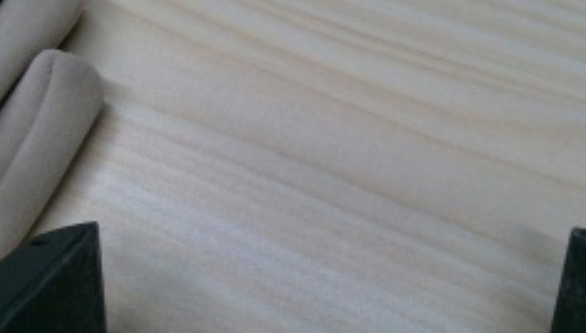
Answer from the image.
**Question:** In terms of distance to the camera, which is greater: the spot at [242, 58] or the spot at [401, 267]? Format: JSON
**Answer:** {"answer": "spot at [242, 58]"}

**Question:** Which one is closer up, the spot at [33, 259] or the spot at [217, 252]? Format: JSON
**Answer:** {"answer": "spot at [33, 259]"}

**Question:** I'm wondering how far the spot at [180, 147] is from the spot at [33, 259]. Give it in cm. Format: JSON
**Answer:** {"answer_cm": 5.6}

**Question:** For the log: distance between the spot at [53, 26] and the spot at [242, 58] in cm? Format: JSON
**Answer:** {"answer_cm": 4.5}

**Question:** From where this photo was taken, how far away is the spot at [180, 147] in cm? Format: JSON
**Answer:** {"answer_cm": 12.4}

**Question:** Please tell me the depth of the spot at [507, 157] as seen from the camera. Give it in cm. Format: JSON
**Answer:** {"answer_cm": 12.4}

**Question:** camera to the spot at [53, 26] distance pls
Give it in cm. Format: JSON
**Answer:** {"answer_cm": 12.8}

